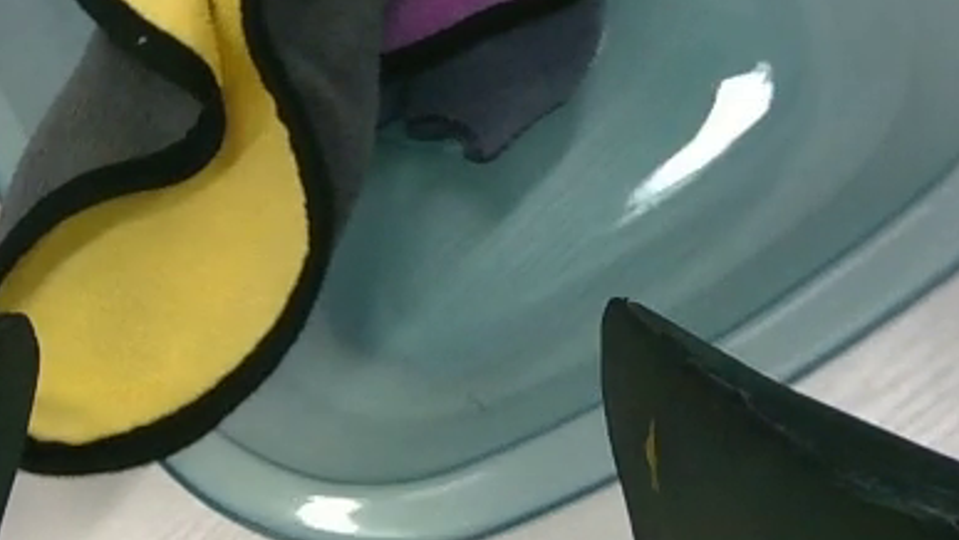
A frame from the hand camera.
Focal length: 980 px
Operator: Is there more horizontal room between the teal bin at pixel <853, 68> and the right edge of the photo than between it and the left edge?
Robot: no
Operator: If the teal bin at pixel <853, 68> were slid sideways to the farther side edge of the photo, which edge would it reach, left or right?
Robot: left
